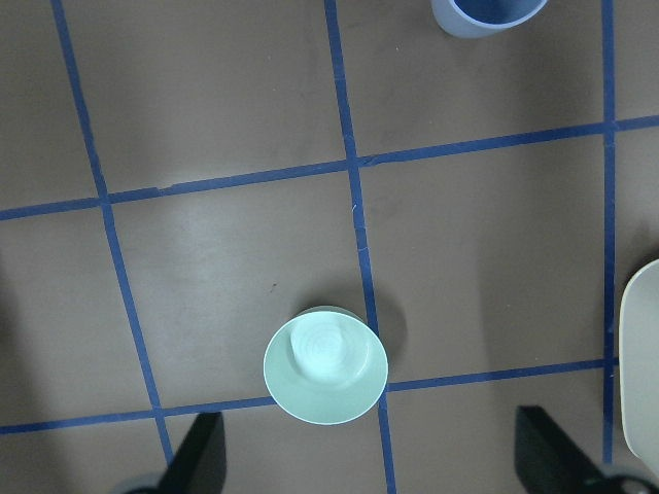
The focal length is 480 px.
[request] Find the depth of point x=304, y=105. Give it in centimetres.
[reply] Estimated at 43.9 cm.
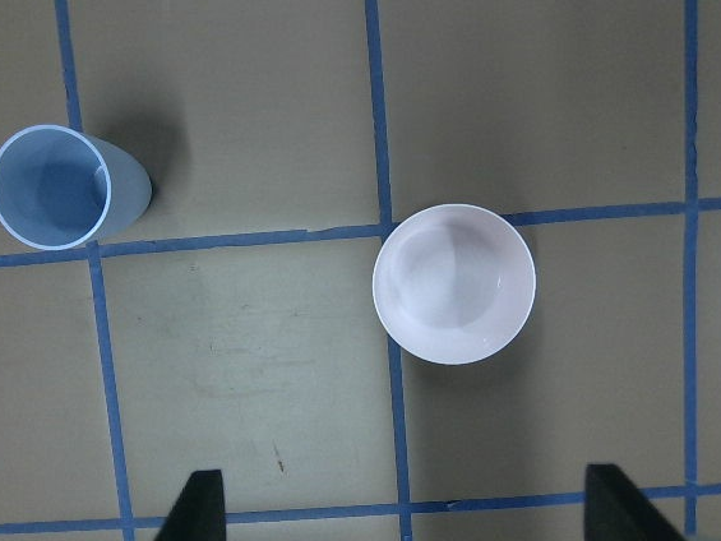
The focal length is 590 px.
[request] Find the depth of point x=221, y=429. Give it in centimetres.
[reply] Estimated at 49.9 cm.
